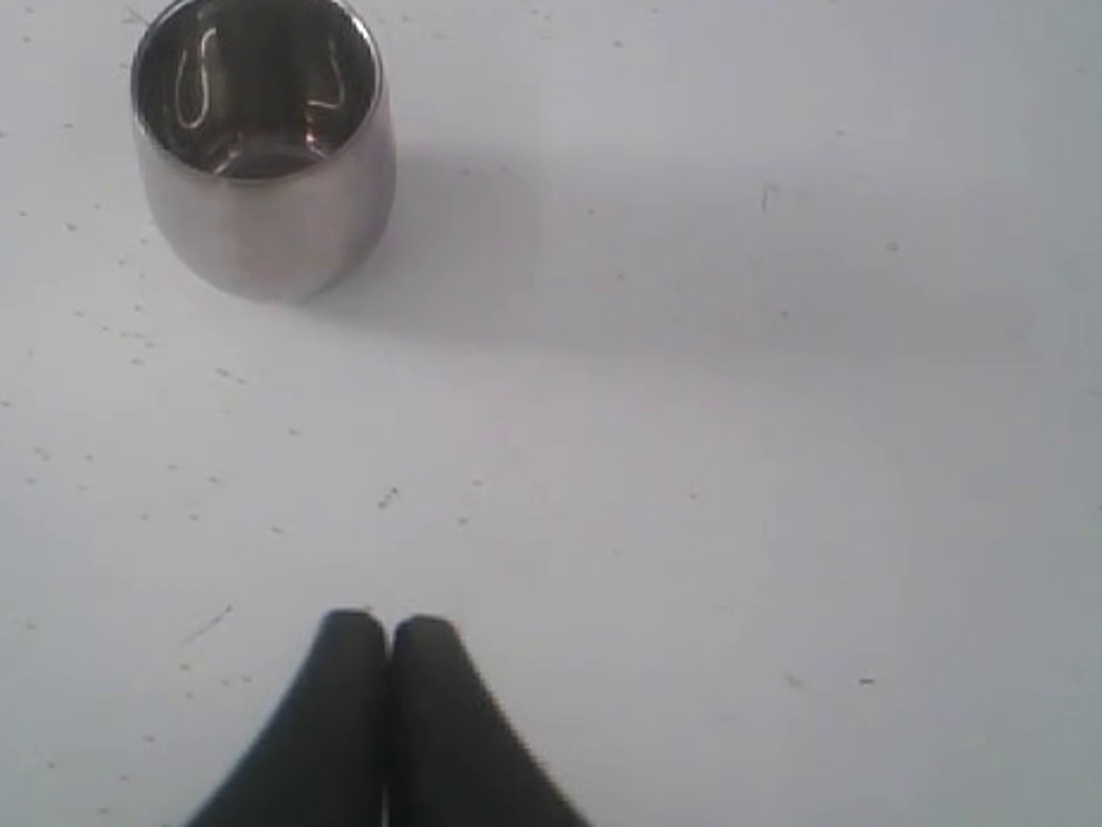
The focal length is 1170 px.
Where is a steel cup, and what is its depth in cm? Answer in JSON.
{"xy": [260, 131], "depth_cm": 36.7}
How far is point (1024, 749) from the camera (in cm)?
31.3
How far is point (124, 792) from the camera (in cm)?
31.3
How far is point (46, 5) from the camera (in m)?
0.42
